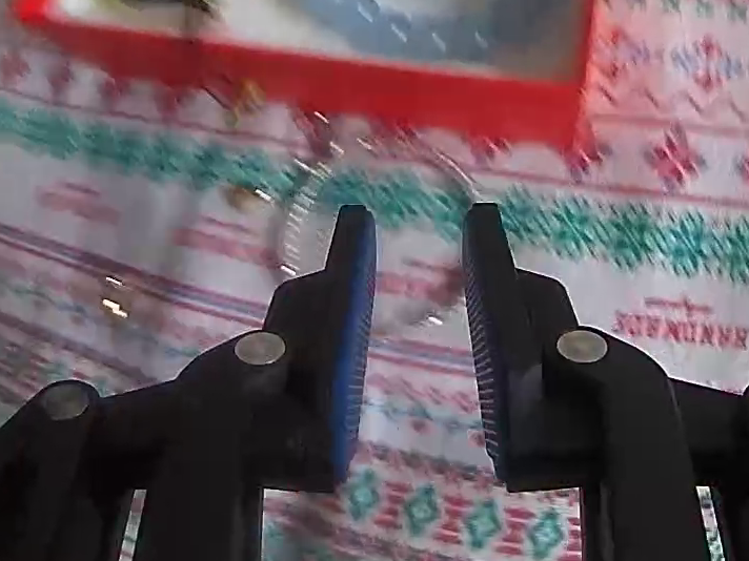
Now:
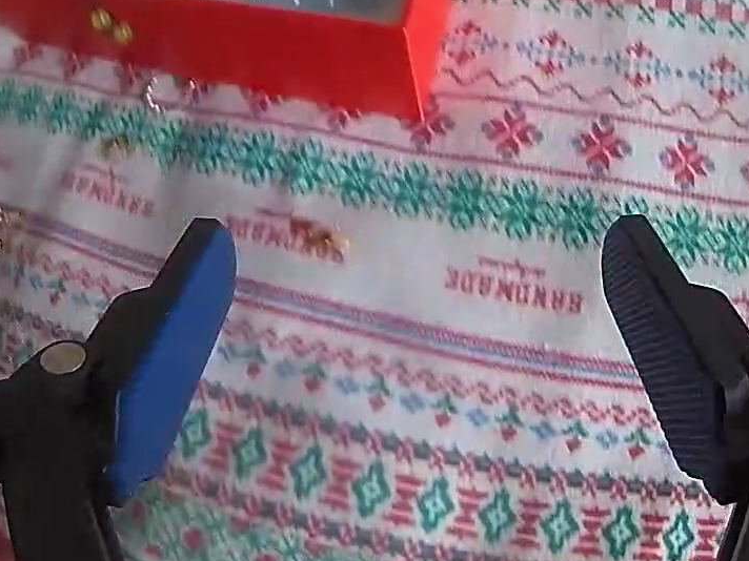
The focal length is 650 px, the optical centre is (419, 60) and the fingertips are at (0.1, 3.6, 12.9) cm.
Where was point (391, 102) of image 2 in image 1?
[543, 130]
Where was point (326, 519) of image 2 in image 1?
out of view
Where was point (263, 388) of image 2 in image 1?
[431, 445]
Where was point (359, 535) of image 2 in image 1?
out of view
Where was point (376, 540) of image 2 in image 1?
out of view
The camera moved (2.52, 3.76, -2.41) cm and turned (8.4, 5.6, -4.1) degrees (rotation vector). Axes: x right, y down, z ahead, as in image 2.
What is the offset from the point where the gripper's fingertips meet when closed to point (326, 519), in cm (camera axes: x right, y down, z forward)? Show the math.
Match in image 1: out of view, so can't triangulate
Depth by eye ≈ 14.5 cm
Right of the camera ≈ -2.6 cm
Down from the camera ≈ 12.6 cm
Offset = (right, down, depth) - fingertips = (-2.6, 12.6, 14.5) - (0.1, 3.6, 12.9) = (-2.7, 9.0, 1.6) cm
Would closing now pinch that exact spot? no
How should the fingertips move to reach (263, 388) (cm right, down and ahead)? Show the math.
Match in image 1: (431, 445)
Lens distortion: too large to triangulate
Depth by eye ≈ 16.9 cm
Right of the camera ≈ -4.6 cm
Down from the camera ≈ 9.6 cm
Offset = (right, down, depth) - fingertips = (-4.6, 9.6, 16.9) - (0.1, 3.6, 12.9) = (-4.7, 6.0, 4.0) cm
Would closing now pinch that exact spot? no
